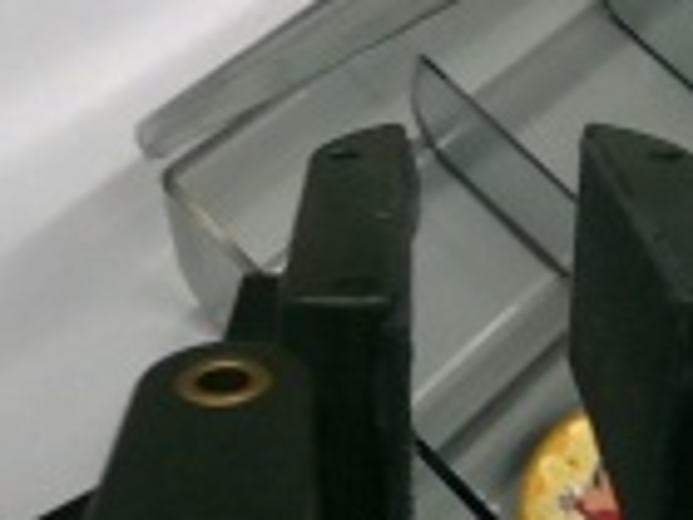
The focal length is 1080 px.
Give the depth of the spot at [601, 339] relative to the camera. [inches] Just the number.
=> 4.0
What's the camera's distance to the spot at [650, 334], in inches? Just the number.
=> 3.5
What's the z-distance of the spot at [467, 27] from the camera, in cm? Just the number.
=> 24.5
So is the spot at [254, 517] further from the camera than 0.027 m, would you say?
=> yes
